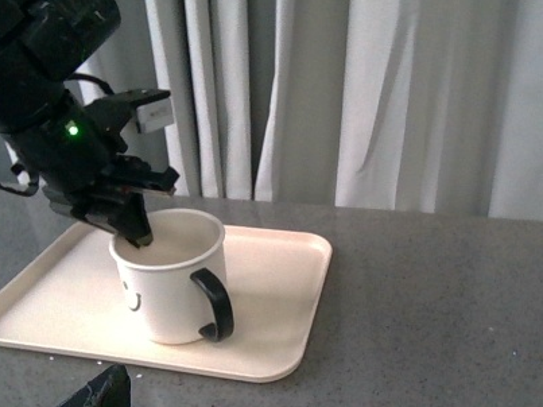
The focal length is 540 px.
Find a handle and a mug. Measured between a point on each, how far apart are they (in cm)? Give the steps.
Handle: at (205, 279), depth ≈ 42.3 cm
Mug: at (175, 276), depth ≈ 41.6 cm
Difference in the image plane ≈ 2.2 cm
Depth difference = 42.3 - 41.6 = 0.7 cm
Straight-line distance = √(difference in the image plane² + depth difference²) = √(2.2² + 0.7²) = 2.3 cm
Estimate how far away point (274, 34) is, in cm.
59.4
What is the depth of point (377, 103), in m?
0.58
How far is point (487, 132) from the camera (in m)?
0.63
